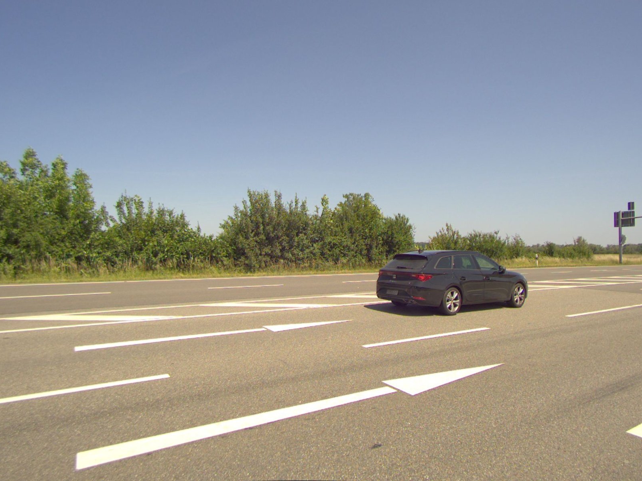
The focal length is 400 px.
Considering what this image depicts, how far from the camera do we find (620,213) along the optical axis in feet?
161

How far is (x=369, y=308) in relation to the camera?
930 centimetres

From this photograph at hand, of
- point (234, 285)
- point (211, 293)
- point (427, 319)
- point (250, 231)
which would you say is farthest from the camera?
point (250, 231)

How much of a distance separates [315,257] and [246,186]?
598cm

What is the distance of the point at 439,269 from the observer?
29.4ft

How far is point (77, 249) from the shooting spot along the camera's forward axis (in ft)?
58.8

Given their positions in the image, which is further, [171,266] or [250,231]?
[250,231]

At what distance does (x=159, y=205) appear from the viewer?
2196cm

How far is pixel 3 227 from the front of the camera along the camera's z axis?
1630cm

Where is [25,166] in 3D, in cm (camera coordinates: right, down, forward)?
(-1461, -354, 1890)

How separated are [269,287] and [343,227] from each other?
14059 mm

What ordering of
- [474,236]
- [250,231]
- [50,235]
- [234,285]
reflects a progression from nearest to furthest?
[234,285]
[50,235]
[250,231]
[474,236]

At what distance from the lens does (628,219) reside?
48510 millimetres

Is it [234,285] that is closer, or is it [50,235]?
[234,285]

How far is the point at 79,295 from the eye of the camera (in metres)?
10.5

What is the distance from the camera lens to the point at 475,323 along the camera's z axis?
7.86 m

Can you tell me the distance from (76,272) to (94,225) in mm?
3222

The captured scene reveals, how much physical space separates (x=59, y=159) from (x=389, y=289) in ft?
63.1

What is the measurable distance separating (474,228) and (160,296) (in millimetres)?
32812

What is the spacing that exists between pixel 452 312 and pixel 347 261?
16.9 metres

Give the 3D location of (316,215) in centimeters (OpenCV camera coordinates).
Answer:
(-32, -167, 2759)

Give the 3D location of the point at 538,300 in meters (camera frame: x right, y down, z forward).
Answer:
(6.16, 1.64, 11.51)

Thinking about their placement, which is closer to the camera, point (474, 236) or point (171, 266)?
point (171, 266)
